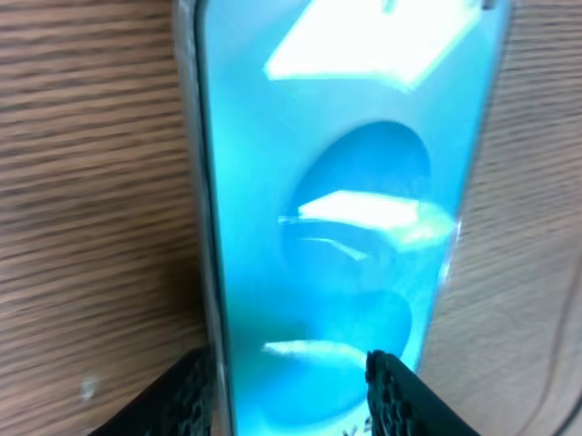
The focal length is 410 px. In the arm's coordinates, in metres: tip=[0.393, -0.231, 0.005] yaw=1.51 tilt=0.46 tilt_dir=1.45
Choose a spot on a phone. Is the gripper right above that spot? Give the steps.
Phone: at (338, 86)
Where the gripper would land: (278, 344)
Offset right in the picture: about 0.012 m
Offset up in the picture: about 0.062 m
Picture right, in the arm's axes = (cos(yaw), sin(yaw)) = (cos(1.51), sin(1.51)) = (0.061, 0.998)
Picture up, in the arm's axes = (-sin(yaw), cos(yaw)) = (-0.998, 0.061)
Move = offset right * picture right + offset up * picture up = 0.012 * (0.061, 0.998) + 0.062 * (-0.998, 0.061) = (-0.061, 0.016) m
Target = tip + move = (0.393, -0.231) + (-0.061, 0.016) = (0.332, -0.215) m
Length of the move = sqrt((-0.061)^2 + 0.016^2) = 0.063 m
Lined up (within 0.02 m)? 0.063 >= 0.02, so no
